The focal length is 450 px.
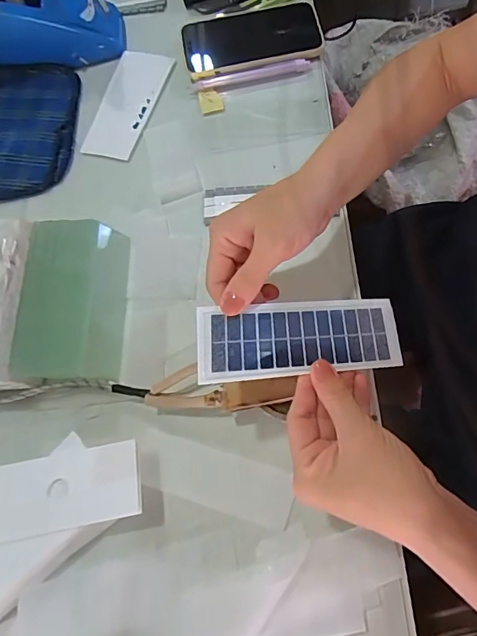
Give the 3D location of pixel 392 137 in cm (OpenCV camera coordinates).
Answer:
(13.2, -15.5, 34.6)

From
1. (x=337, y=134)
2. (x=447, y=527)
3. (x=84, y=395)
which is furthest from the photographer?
(x=84, y=395)

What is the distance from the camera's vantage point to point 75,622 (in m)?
0.401

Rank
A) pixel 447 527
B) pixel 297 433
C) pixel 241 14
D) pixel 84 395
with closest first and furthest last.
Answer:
pixel 447 527, pixel 297 433, pixel 84 395, pixel 241 14

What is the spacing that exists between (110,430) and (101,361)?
0.061 metres

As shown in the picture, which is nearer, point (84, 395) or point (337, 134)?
point (337, 134)

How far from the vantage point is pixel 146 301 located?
0.455 meters

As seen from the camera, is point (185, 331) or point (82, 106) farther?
point (82, 106)

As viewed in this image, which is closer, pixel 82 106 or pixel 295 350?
pixel 295 350

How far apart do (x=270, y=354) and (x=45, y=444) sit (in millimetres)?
241

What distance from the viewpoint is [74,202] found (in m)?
0.498

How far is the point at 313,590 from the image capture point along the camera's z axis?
0.359 metres

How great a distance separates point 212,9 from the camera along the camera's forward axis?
53.1cm

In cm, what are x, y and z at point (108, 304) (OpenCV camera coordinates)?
(-11.4, -1.9, 45.6)

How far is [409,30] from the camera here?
0.858 meters

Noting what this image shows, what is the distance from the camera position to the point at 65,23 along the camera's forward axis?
50.0cm

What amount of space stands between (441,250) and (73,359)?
17.55 inches

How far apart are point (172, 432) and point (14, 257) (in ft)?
0.668

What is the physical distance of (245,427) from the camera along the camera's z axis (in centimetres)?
41.2

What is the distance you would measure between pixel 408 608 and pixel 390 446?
15.5 cm

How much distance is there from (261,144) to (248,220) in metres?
0.206

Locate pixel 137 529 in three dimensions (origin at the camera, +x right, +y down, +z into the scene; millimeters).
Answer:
(-72, 163, 413)

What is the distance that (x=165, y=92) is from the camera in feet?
1.685
